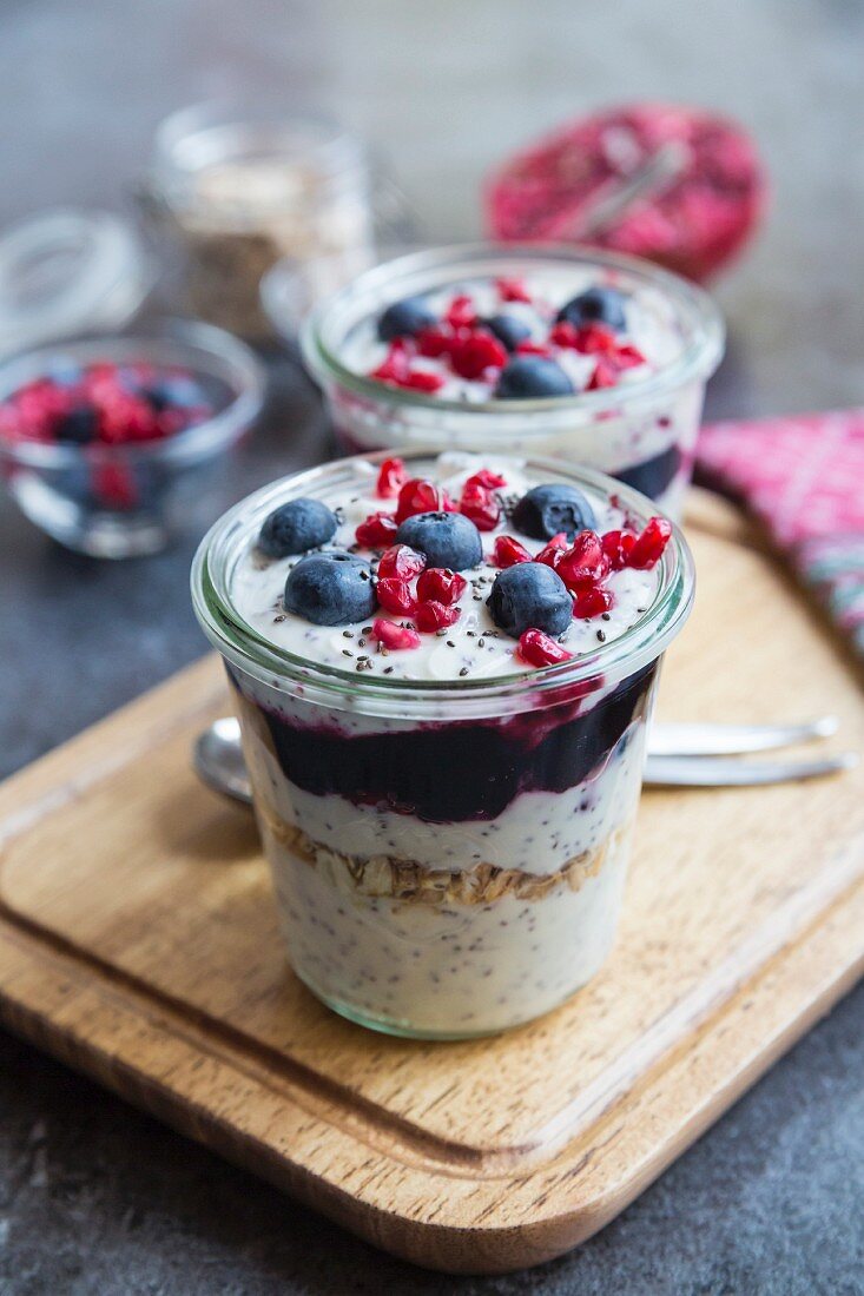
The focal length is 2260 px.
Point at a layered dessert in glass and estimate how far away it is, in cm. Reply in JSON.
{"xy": [447, 722], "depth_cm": 41.4}
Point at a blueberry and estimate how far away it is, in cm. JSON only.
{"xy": [331, 588], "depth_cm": 42.6}
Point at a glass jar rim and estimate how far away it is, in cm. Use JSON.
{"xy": [428, 691], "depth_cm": 41.0}
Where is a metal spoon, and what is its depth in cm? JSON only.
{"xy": [659, 756], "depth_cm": 53.6}
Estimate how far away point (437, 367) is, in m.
0.544
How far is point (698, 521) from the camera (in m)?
0.634
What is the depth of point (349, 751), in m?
0.422
